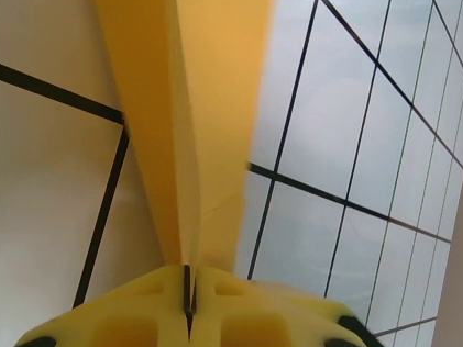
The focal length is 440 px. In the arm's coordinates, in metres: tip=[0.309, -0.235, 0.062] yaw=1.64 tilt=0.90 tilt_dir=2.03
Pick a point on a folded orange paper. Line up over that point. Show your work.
Folded orange paper: pixel (186, 30)
Going straight down, the gripper lands at: (53, 228)
Offset right in the picture ≈ 0.055 m
Offset up in the picture ≈ 0.060 m
Picture right, in the arm's axes = (cos(yaw), sin(yaw)) = (cos(1.64), sin(1.64)) = (-0.069, 0.998)
Picture up, in the arm's axes = (-sin(yaw), cos(yaw)) = (-0.998, -0.069)
Move = offset right * picture right + offset up * picture up = 0.055 * (-0.069, 0.998) + 0.060 * (-0.998, -0.069) = (-0.064, 0.051) m
Target = tip + move = (0.309, -0.235) + (-0.064, 0.051) = (0.245, -0.184) m
Length of the move = sqrt((-0.064)^2 + 0.051^2) = 0.082 m
Lined up before the move (within 0.02 m)? 0.082 >= 0.02, so no
